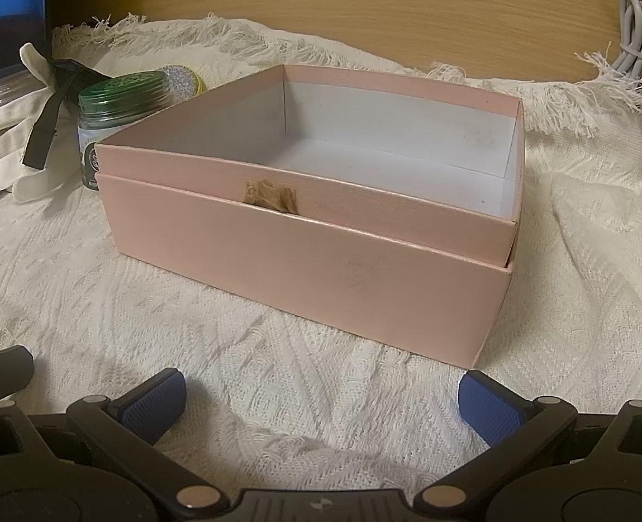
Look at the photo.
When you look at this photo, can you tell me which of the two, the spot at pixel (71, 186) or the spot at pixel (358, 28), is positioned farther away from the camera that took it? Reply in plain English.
Farther: the spot at pixel (358, 28)
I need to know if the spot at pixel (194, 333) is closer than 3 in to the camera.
no
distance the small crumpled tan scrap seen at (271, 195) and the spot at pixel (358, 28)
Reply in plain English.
Somewhere around 11.4 in.
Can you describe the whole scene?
A pink box with a pale interior sits open on a textured, fringed cloth laid over a wooden surface. Behind it on the left are a jar with a green lid and some white and black items. Two dark gripper jaws with blue pads reach in from the bottom of the view.
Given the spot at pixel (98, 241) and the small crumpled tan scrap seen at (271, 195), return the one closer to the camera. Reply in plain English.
The small crumpled tan scrap seen at (271, 195) is nearer.
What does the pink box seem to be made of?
It seems to be made of cardboard.
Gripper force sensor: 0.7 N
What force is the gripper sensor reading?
The gripper force sensor reads 0.7 N.
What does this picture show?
It shows an open pink box on a cream-coloured cloth, seen from just behind a gripper.
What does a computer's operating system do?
It manages the computer's hardware and lets other programs run.
